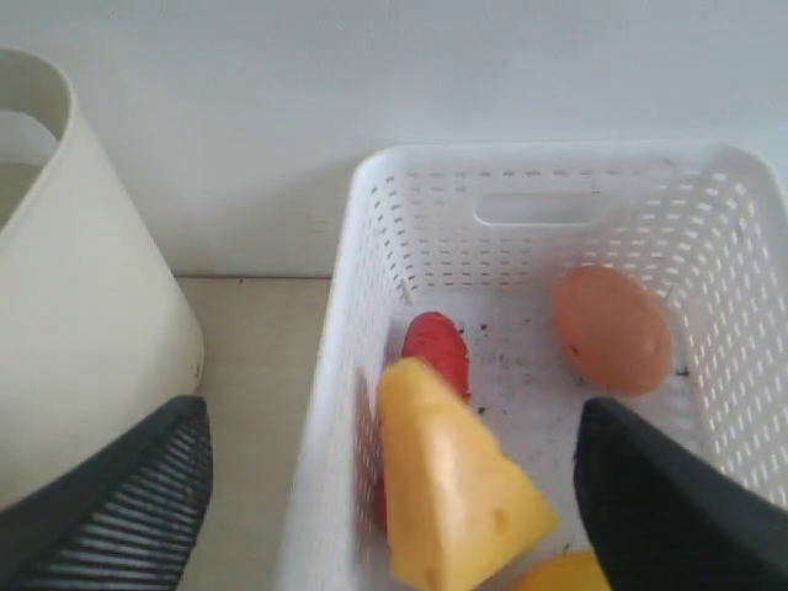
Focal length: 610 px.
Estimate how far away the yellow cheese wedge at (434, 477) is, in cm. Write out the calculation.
Real size ≈ 4.3 cm
Edges: (386, 518), (490, 431)
Apparent size = √((490 - 386)² + (518 - 431)²) = 136 px
Depth = focal length × real size / apparent size = 610 × 4.3 / 136 = 19.3 cm
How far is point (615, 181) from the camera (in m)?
0.230
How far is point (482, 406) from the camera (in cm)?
25.8
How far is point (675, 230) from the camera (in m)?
0.243
